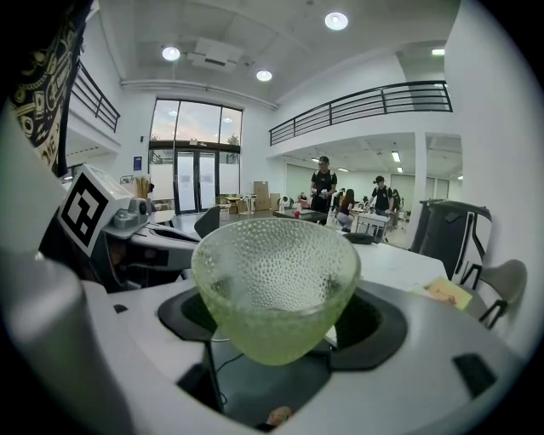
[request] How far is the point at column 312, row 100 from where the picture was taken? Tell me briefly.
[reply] About 3.33 meters from the camera.
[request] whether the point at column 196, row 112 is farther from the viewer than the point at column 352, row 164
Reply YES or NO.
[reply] NO
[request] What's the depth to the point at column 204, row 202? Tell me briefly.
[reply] Roughly 4.96 meters from the viewpoint.
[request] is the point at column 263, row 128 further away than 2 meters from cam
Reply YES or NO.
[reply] YES
